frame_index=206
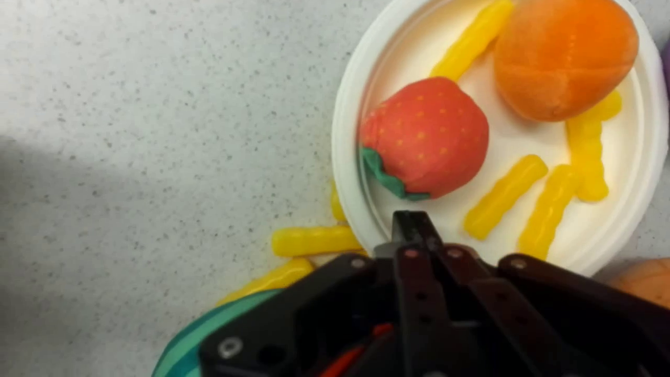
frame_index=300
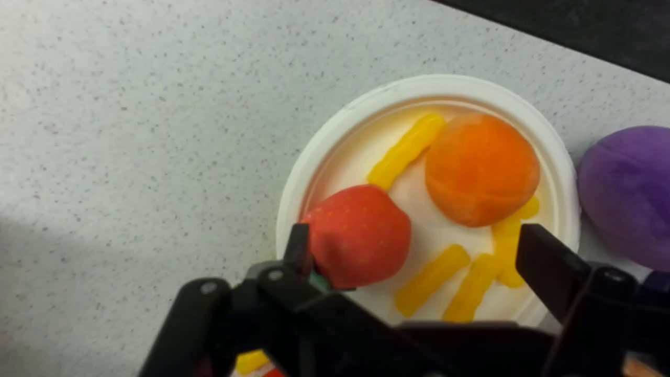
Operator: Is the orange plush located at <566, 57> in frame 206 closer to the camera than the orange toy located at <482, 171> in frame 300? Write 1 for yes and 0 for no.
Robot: 1
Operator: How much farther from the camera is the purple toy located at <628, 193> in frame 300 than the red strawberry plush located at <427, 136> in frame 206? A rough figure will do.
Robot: 4 cm
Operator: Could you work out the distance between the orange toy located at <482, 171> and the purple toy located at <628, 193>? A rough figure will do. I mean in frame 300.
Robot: about 8 cm
